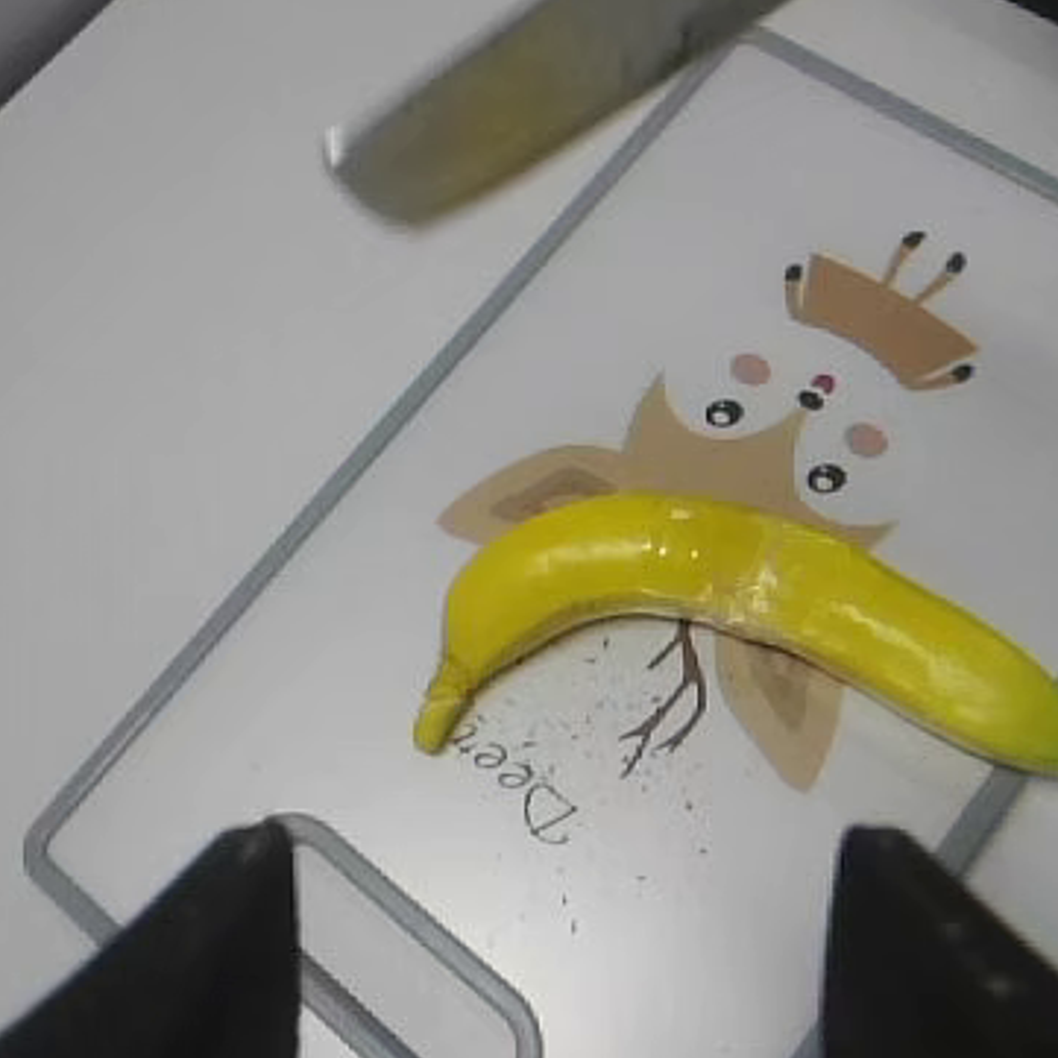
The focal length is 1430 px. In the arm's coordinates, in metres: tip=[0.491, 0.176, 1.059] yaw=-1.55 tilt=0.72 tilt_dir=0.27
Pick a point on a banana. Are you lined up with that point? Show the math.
Banana: pixel (748, 572)
Spot straight below the gripper: (771, 1020)
Gap right in the image ≈ 0.001 m
Gap up in the image ≈ 0.116 m
Image right, in the arm's axes = (cos(yaw), sin(yaw)) = (cos(-1.55), sin(-1.55)) = (0.021, -1.000)
Image up, in the arm's axes = (-sin(yaw), cos(yaw)) = (1.000, 0.021)
Move = gap right × image right + gap up × image up = 0.001 × (0.021, -1.000) + 0.116 × (1.000, 0.021) = (0.116, 0.001) m
Target = tip + move = (0.491, 0.176) + (0.116, 0.001) = (0.607, 0.177) m
Distance to move = √(0.116² + 0.001²) = 0.116 m
Lined up (within 0.02 m)? 0.116 ≥ 0.02, so no
